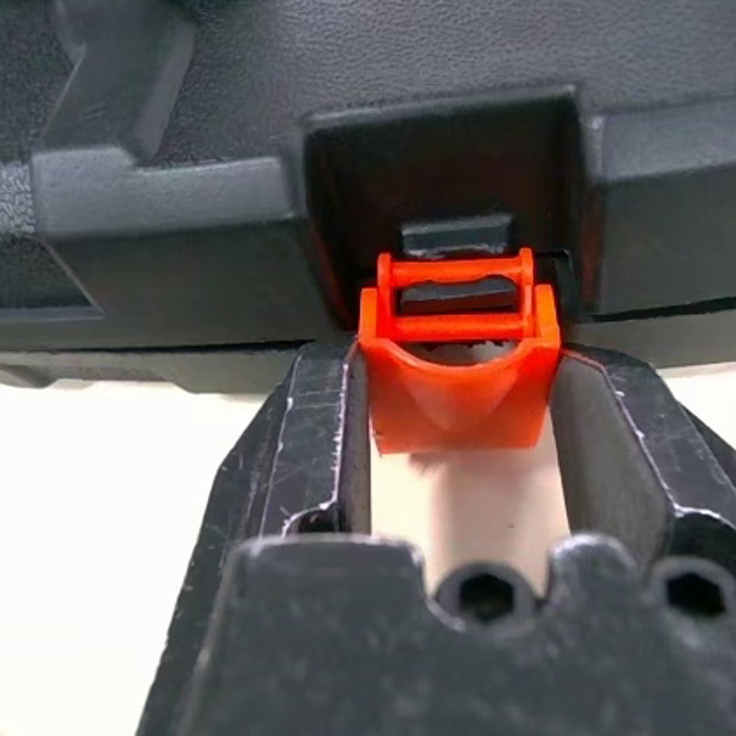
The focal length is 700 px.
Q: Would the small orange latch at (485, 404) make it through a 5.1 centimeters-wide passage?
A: yes
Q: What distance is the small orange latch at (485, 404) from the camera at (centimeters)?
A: The small orange latch at (485, 404) sits about 10.4 centimeters away.
